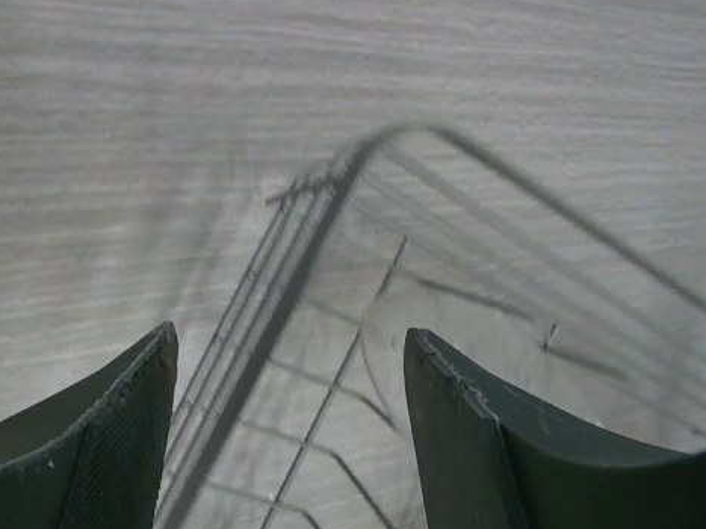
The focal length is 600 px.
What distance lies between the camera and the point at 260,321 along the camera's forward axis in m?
0.279

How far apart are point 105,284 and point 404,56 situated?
7.04 inches

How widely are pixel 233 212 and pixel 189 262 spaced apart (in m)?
0.030

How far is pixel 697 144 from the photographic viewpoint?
412 millimetres

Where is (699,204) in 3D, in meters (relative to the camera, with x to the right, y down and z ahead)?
(0.237, -0.041, 0.423)

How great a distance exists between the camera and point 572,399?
1.281 ft

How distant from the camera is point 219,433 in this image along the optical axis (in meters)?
0.277

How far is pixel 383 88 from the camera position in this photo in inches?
11.50

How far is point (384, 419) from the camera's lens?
0.322 m

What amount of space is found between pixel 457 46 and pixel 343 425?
20.5cm

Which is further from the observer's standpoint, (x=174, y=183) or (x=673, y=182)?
(x=673, y=182)

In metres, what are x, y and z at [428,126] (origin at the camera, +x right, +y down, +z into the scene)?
(0.038, -0.071, 0.308)

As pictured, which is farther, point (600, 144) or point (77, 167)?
point (600, 144)

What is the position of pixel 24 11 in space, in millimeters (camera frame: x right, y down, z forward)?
(-124, -96, 214)

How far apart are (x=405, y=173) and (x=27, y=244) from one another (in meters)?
0.179

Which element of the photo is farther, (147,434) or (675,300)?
(675,300)

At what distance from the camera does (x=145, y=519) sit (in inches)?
4.24

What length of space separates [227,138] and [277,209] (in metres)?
0.040

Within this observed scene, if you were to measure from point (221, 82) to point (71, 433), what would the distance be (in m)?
0.205

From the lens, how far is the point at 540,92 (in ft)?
1.118

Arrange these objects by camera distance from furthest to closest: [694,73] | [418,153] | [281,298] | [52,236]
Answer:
1. [694,73]
2. [418,153]
3. [281,298]
4. [52,236]

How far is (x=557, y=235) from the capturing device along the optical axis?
36.2 centimetres

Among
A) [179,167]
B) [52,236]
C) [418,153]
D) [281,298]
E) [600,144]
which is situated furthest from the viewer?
[600,144]
